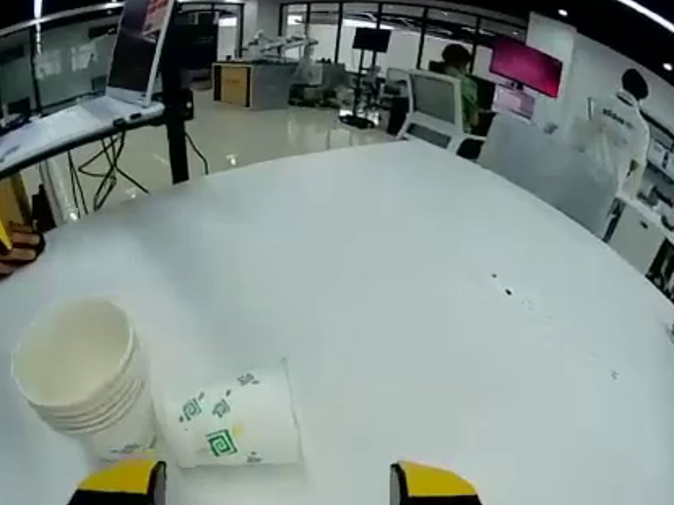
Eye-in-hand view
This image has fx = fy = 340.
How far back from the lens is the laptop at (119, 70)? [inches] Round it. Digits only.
19
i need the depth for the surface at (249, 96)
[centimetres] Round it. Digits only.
416
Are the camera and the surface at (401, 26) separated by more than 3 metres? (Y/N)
Y
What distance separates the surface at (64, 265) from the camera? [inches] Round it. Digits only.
13
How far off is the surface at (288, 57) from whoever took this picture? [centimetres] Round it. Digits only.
458
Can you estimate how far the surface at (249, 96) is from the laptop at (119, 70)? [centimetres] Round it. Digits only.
415
